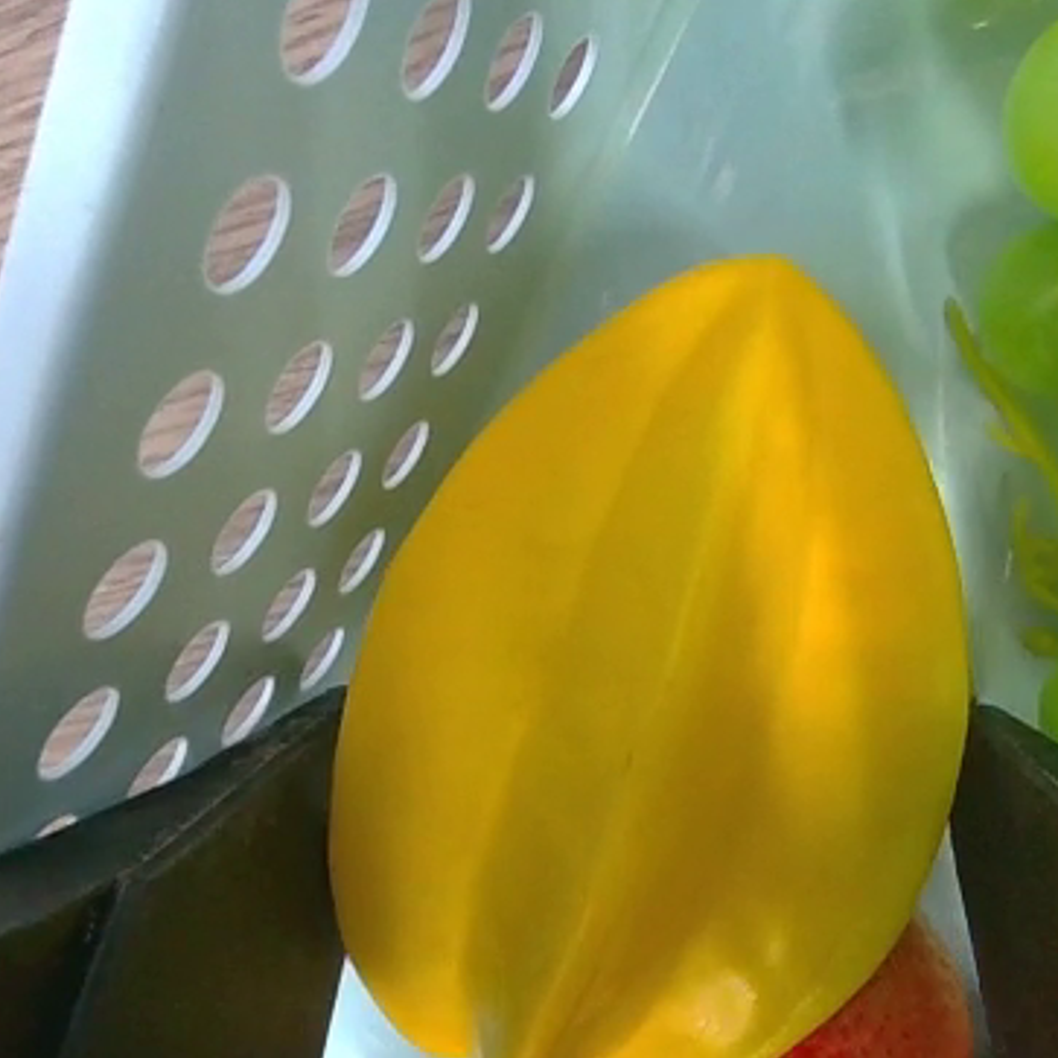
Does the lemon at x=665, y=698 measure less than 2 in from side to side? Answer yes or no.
No.
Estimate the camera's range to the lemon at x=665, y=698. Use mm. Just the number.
96
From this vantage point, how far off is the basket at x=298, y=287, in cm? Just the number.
9.0
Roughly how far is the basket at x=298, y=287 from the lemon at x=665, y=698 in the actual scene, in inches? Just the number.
1.7
